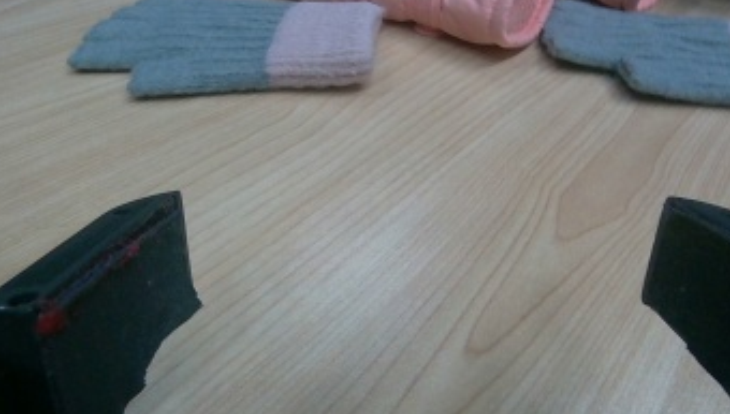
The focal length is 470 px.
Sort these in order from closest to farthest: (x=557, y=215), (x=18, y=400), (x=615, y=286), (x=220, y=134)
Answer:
(x=18, y=400) → (x=615, y=286) → (x=557, y=215) → (x=220, y=134)

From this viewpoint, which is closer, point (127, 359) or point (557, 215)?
point (127, 359)

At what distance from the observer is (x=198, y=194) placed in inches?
6.99

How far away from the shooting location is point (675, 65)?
0.237 m

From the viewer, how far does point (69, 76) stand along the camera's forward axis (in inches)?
9.35

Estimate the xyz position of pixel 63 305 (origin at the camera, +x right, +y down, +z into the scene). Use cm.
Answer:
(-3.7, 1.2, 5.7)

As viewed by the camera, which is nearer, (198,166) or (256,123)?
(198,166)

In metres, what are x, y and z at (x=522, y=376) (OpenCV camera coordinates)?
(0.044, 0.047, 0.129)

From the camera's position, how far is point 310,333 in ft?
0.450

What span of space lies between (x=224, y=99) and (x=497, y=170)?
0.433 feet

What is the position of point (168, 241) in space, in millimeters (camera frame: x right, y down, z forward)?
(-33, 6, 80)

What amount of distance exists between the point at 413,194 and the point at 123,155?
0.393ft

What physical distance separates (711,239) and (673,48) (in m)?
0.225

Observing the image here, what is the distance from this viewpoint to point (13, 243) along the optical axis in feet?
0.519

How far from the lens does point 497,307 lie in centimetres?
14.5

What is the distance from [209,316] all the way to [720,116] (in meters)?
0.251

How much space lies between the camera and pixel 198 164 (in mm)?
190

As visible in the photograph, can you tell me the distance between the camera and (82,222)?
16.6cm

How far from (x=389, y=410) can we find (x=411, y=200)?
0.080 m

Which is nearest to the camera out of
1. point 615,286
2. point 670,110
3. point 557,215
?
point 615,286

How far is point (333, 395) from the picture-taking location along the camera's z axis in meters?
0.124

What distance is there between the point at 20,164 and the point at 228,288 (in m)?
0.111

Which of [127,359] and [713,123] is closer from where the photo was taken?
[127,359]
